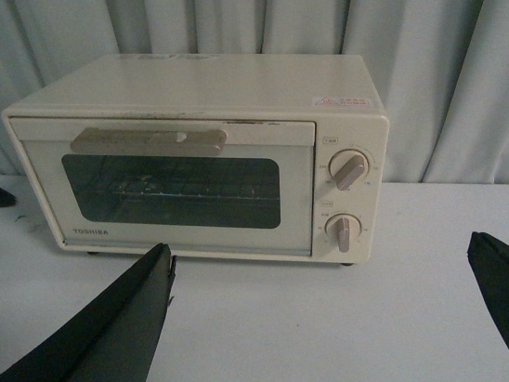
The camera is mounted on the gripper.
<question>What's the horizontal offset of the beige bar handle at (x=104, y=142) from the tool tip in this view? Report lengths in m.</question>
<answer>Probably 0.157 meters to the left.</answer>
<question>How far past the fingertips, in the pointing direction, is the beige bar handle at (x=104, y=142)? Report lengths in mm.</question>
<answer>Roughly 208 millimeters.</answer>
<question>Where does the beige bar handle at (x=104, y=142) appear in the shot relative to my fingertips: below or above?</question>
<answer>The beige bar handle at (x=104, y=142) appears above the fingertips in the shot.</answer>
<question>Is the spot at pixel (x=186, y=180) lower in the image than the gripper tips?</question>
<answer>No.</answer>
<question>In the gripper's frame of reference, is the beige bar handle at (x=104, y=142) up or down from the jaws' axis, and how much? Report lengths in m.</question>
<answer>The gripper should go 0.074 meters down.</answer>
